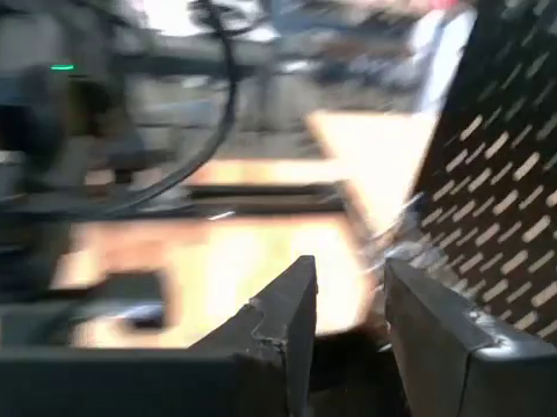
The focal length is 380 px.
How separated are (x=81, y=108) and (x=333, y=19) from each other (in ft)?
8.500

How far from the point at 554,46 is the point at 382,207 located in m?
0.528

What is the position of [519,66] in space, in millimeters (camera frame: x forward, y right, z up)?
(204, 140, 83)

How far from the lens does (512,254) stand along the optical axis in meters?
0.218

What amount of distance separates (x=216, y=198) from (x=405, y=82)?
2459 millimetres

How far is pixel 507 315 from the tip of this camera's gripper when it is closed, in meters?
0.174

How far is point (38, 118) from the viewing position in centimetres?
21.5

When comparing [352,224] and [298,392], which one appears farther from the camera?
[352,224]

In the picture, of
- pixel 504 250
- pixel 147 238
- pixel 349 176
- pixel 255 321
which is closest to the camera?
pixel 255 321

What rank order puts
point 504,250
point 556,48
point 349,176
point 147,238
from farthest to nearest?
point 349,176 → point 147,238 → point 504,250 → point 556,48

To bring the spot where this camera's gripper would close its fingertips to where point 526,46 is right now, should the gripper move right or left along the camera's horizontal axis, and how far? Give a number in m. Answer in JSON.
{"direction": "right", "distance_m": 0.118}

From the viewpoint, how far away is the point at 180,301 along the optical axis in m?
0.484

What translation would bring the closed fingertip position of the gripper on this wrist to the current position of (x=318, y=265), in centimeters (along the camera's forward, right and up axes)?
(45.1, 4.0, -6.7)

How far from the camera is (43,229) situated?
0.211m

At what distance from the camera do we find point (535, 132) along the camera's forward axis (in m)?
0.199

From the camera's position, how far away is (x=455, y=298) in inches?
2.89

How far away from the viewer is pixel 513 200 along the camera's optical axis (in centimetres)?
21.5

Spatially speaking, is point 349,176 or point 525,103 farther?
point 349,176

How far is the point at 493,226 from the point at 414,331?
19.1 cm

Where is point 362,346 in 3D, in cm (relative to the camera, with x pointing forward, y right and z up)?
(36.2, 8.3, -13.6)

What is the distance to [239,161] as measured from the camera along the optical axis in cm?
76.7

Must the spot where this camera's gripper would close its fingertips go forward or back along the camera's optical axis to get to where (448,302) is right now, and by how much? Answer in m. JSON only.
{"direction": "back", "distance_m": 0.036}

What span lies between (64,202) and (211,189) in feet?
1.446

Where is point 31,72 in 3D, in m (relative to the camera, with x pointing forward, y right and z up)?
(0.199, -0.122, 0.068)

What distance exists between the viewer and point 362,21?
97.84 inches

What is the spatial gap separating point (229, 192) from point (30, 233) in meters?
0.456

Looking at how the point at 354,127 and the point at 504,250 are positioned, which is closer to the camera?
the point at 504,250
